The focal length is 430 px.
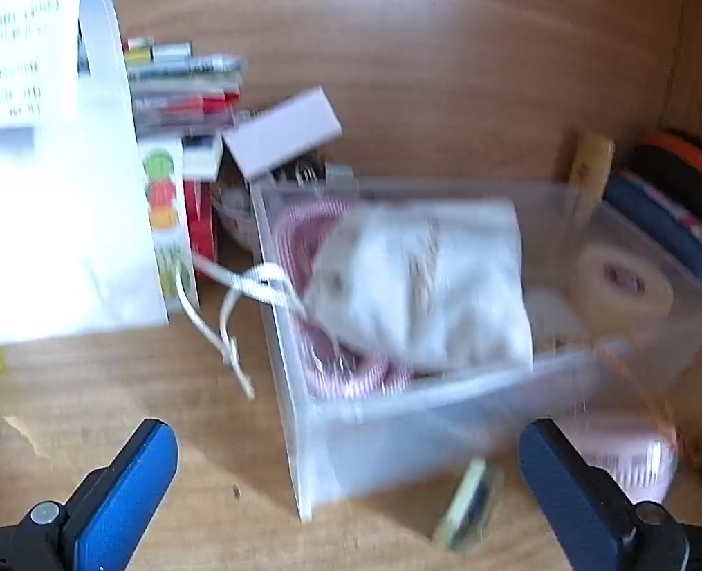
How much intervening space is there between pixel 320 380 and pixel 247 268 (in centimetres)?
15.1

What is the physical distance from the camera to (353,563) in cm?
14.6

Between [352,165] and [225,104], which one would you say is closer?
[225,104]

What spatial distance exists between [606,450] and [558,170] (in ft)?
1.242

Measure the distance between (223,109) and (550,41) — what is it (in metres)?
0.326

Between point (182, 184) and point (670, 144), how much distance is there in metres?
0.474

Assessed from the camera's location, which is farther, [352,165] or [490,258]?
[352,165]

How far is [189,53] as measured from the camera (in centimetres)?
23.2

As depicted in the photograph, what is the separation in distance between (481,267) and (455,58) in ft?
0.874

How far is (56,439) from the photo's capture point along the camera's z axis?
0.172 meters

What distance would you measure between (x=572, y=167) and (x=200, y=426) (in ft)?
1.422

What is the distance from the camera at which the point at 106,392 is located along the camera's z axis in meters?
0.203

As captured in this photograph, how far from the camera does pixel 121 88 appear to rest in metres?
0.163

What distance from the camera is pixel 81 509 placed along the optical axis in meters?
0.063

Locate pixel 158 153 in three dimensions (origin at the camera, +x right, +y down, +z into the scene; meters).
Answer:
(-0.107, -0.075, 0.213)

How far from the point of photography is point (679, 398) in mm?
224

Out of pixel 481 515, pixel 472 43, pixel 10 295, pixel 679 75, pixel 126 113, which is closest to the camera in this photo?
pixel 481 515

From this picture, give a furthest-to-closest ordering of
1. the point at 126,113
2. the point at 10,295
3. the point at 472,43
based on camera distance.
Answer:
1. the point at 472,43
2. the point at 10,295
3. the point at 126,113

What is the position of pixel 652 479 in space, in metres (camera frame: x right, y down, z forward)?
(0.121, 0.076, 0.125)

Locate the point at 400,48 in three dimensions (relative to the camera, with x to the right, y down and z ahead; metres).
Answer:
(0.041, -0.198, 0.316)

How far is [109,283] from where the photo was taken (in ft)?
0.746

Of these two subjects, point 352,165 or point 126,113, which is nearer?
point 126,113

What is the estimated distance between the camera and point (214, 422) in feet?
0.649
